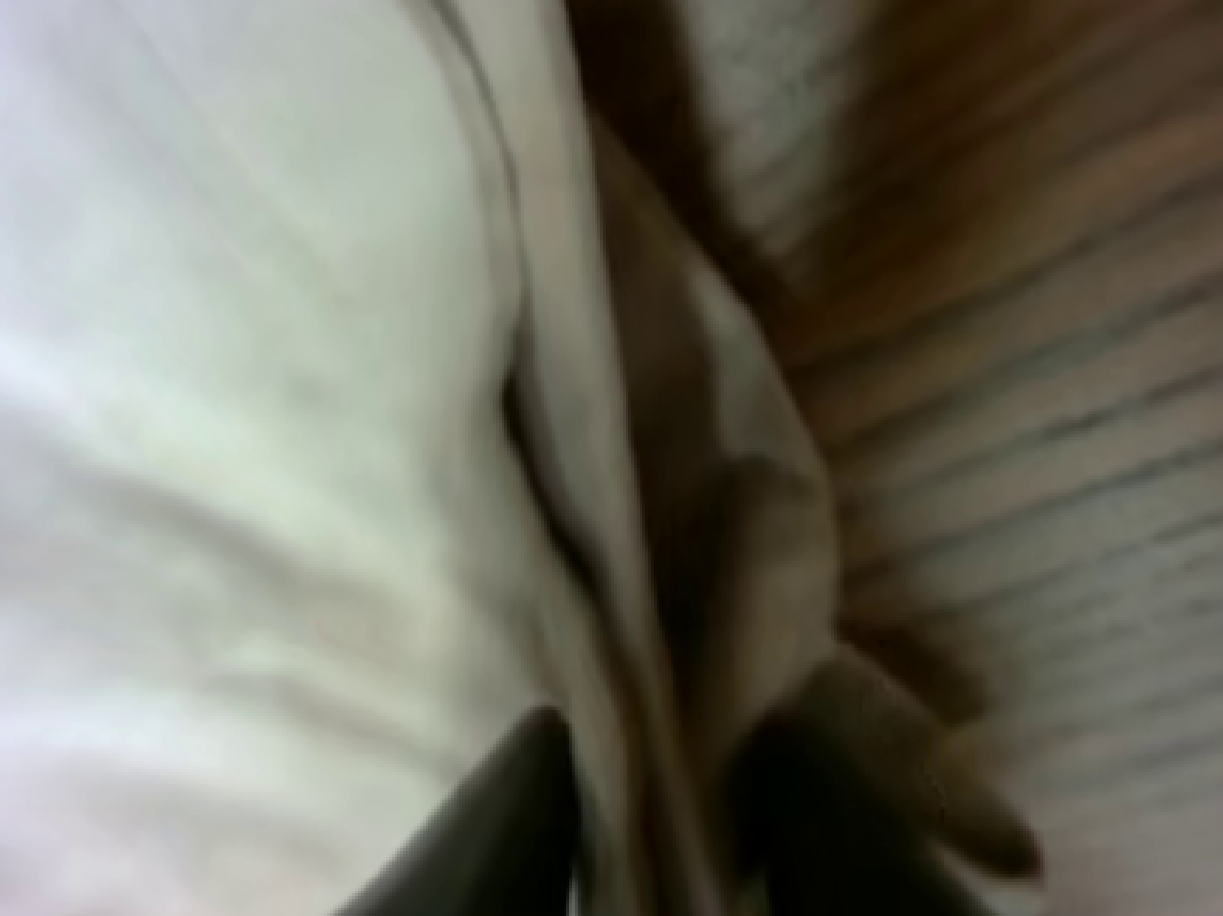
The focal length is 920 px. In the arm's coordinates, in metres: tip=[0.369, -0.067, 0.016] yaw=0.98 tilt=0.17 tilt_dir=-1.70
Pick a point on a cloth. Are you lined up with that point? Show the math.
Cloth: pixel (294, 460)
Spot straight below the gripper: (663, 760)
Offset right in the picture ≈ -0.044 m
Offset up in the picture ≈ 0.023 m
Picture right, in the arm's axes = (cos(yaw), sin(yaw)) = (cos(0.98), sin(0.98)) = (0.557, 0.830)
Picture up, in the arm's axes = (-sin(yaw), cos(yaw)) = (-0.830, 0.557)
Move = offset right · picture right + offset up · picture up = -0.044 · (0.557, 0.830) + 0.023 · (-0.830, 0.557) = (-0.044, -0.024) m
Goal = tip + move = (0.369, -0.067) + (-0.044, -0.024) = (0.325, -0.091) m
Distance to move = √((-0.044)² + (-0.024)²) = 0.050 m
Lined up (within 0.02 m)? 0.050 ≥ 0.02, so no
